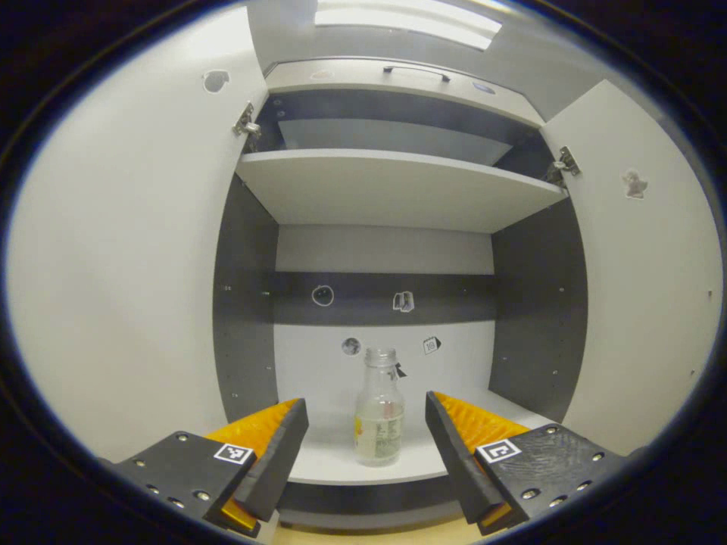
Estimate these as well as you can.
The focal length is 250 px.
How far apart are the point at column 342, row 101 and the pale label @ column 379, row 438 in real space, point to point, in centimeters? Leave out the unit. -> 54
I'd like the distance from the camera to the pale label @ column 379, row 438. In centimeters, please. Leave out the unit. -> 23
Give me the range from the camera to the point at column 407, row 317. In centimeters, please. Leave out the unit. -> 49
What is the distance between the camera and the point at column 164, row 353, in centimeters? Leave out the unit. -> 12
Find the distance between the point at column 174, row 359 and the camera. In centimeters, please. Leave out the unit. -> 13
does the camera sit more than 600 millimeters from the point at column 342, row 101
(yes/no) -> No
